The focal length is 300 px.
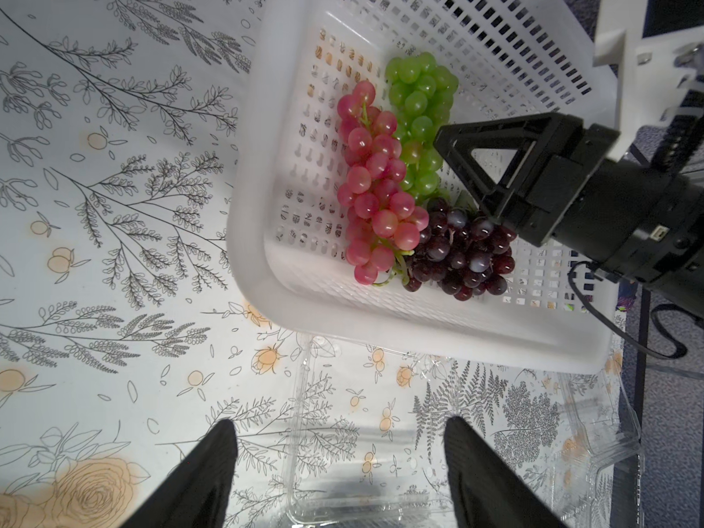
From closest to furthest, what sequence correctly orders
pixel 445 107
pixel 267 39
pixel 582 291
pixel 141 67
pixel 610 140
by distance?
pixel 267 39, pixel 610 140, pixel 141 67, pixel 445 107, pixel 582 291

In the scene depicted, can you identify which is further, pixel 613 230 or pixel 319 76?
pixel 319 76

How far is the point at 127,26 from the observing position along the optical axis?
17.4cm

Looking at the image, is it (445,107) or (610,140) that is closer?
(610,140)

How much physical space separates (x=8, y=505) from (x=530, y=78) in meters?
0.473

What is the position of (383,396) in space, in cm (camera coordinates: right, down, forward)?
(2.9, 11.5, 27.9)

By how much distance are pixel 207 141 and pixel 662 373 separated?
816 mm

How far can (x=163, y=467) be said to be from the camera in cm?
18.3

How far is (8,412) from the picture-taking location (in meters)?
0.146

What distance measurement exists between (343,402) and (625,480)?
65.0 cm

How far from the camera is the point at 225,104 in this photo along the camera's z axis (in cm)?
20.5

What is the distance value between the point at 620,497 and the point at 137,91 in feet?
2.880

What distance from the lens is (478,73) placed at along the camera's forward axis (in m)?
0.289

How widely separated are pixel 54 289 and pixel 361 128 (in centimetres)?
21.3

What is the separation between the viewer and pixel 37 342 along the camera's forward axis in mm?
152

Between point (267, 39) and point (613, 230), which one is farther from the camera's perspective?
point (613, 230)

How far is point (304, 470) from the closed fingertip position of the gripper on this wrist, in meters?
0.178

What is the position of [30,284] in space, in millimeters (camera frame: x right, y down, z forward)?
(-174, 11, 151)

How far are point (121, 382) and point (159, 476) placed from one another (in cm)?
6.2

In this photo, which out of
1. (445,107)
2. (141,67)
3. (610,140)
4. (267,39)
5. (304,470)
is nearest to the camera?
(267,39)

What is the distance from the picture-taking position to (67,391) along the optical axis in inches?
6.25

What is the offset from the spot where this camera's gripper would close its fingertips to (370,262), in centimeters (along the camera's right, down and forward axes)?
(1.8, -5.1, 12.8)

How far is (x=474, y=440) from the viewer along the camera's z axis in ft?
0.248

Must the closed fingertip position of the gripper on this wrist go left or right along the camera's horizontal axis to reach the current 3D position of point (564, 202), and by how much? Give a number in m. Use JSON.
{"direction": "right", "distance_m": 0.121}

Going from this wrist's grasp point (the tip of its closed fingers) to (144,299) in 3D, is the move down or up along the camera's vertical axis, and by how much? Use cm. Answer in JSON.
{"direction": "up", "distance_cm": 2.9}

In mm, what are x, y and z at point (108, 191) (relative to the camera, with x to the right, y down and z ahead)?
(-146, -41, 169)

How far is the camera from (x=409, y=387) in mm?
297
